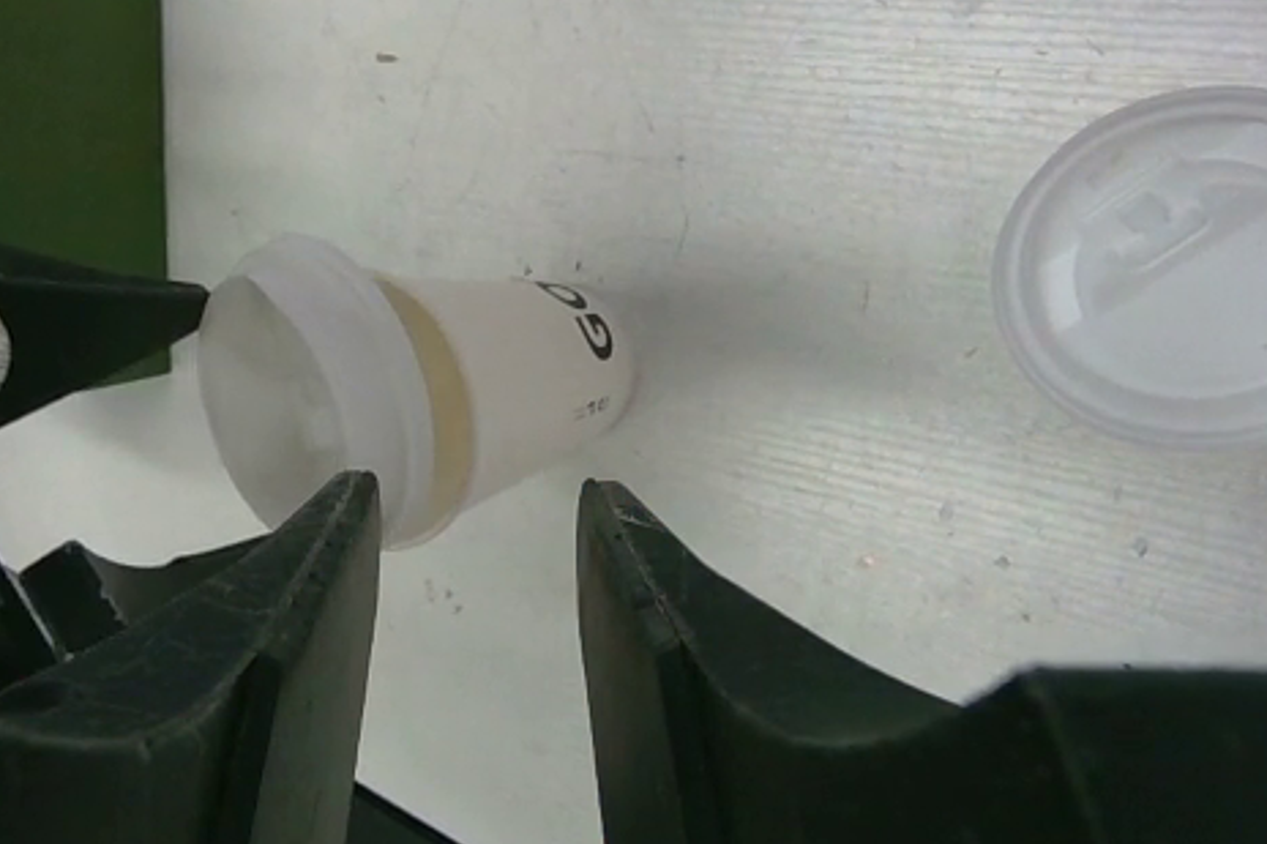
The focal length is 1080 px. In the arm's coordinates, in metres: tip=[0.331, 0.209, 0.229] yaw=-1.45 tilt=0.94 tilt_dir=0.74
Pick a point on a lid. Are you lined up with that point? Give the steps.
Lid: pixel (1183, 274)
Where the gripper would land, going straight down: (952, 338)
Offset right in the picture: about 0.060 m
Offset up in the picture: about 0.023 m
Picture right, in the arm's axes = (cos(yaw), sin(yaw)) = (cos(-1.45), sin(-1.45)) = (0.121, -0.993)
Picture up, in the arm's axes = (-sin(yaw), cos(yaw)) = (0.993, 0.121)
Move = offset right * picture right + offset up * picture up = 0.060 * (0.121, -0.993) + 0.023 * (0.993, 0.121) = (0.030, -0.057) m
New position = tip + move = (0.331, 0.209) + (0.030, -0.057) = (0.361, 0.152) m
Distance to move = sqrt(0.030^2 + (-0.057)^2) = 0.064 m
Lined up (within 0.02 m)? 0.064 >= 0.02, so no
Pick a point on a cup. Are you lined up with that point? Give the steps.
Cup: pixel (435, 383)
Where the gripper would land, going straight down: (952, 338)
Offset right in the picture: about -0.101 m
Offset up in the picture: about -0.009 m
Picture right, in the arm's axes = (cos(yaw), sin(yaw)) = (cos(-1.45), sin(-1.45)) = (0.121, -0.993)
Picture up, in the arm's axes = (-sin(yaw), cos(yaw)) = (0.993, 0.121)
Move = offset right * picture right + offset up * picture up = -0.101 * (0.121, -0.993) + (-0.009) * (0.993, 0.121) = (-0.021, 0.099) m
New position = tip + move = (0.331, 0.209) + (-0.021, 0.099) = (0.310, 0.308) m
Distance to move = sqrt((-0.021)^2 + 0.099^2) = 0.101 m
Lined up (within 0.02 m)? 0.101 >= 0.02, so no
